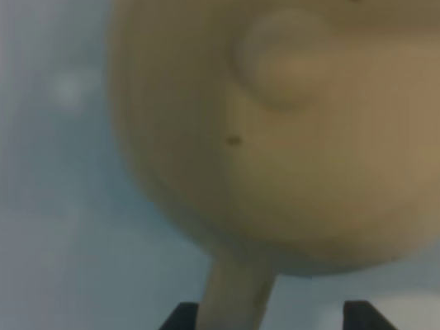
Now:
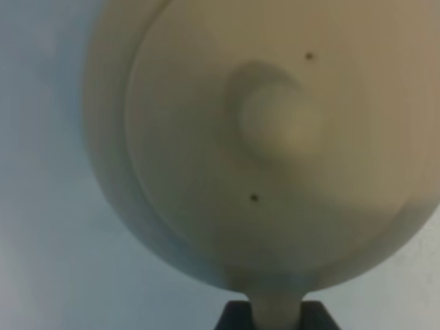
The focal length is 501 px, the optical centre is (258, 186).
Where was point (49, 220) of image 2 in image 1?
[128, 322]
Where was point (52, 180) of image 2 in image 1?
[120, 276]
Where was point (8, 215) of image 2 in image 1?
[87, 325]
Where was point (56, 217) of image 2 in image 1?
[134, 317]
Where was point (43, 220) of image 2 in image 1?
[122, 324]
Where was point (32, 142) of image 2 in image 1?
[91, 238]
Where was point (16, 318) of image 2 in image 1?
out of view
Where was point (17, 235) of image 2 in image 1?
out of view
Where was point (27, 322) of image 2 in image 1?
out of view
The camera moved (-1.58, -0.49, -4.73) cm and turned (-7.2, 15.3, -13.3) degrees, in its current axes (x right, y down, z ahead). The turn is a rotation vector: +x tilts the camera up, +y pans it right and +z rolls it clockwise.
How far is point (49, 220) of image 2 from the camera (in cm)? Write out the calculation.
In image 1: (128, 322)
Lens distortion: small
Corrected for the turn = (128, 322) rotated by (7.2, -15.3, 13.3) degrees = (-48, 216)
Shift in x = -48 − 49 = -97 px
Pixels from centre = -48 − 258 = -306 px
Depth = (focal length × move right − pixels from centre × move ahead) ÷ shift = (501 × (-1.58) − (-306) × (-4.73)) ÷ (-97) = (-791.58 − 1447.38) ÷ (-97) = -2238.96 ÷ (-97) = 23.1 cm
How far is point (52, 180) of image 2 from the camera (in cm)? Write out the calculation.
In image 1: (120, 276)
Lens distortion: small
Corrected for the turn = (120, 276) rotated by (7.2, -15.3, 13.3) degrees = (-48, 165)
Shift in x = -48 − 52 = -100 px
Pixels from centre = -48 − 258 = -306 px
Depth = (focal length × move right − pixels from centre × move ahead) ÷ shift = (501 × (-1.58) − (-306) × (-4.73)) ÷ (-100) = (-791.58 − 1447.38) ÷ (-100) = -2238.96 ÷ (-100) = 22.4 cm
